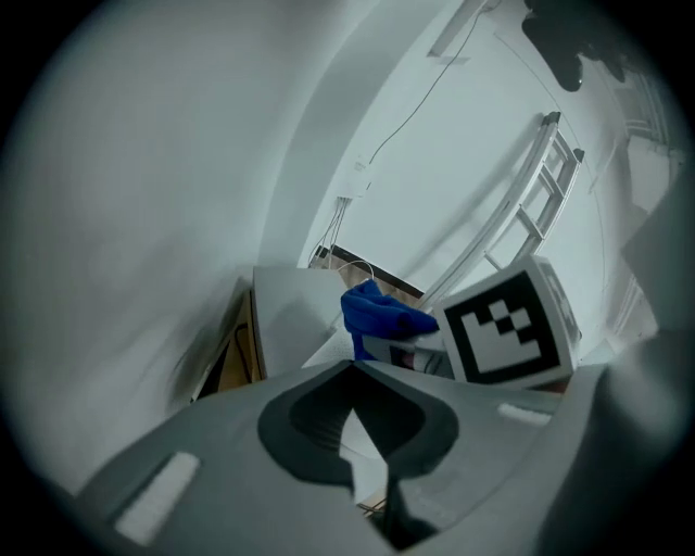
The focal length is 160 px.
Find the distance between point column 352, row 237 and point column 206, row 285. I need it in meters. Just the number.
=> 1.003
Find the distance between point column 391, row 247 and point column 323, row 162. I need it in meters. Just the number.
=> 0.956
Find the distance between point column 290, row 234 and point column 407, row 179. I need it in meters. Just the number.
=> 0.875
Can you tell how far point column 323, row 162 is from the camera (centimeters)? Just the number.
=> 29.3
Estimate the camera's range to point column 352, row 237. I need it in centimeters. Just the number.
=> 116.0
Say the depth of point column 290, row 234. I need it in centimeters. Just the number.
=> 39.2
